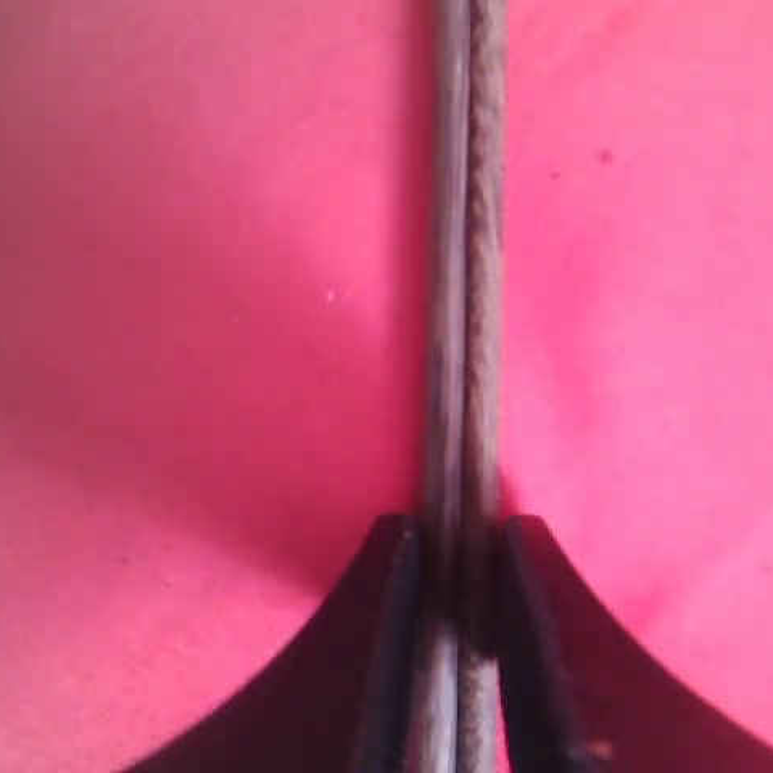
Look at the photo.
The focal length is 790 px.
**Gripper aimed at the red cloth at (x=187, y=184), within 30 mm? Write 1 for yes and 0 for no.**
0

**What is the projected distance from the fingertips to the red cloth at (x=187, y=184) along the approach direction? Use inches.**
~0.7 in.

